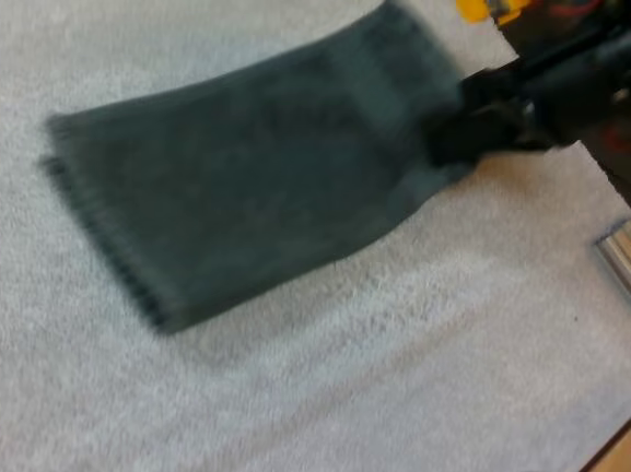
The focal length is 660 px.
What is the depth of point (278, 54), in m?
0.472
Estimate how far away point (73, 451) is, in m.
0.317
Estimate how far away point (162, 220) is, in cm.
37.8
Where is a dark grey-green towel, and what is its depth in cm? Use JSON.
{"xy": [219, 188], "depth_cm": 40.2}
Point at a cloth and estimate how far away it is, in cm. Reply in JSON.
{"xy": [450, 361], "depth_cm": 44.1}
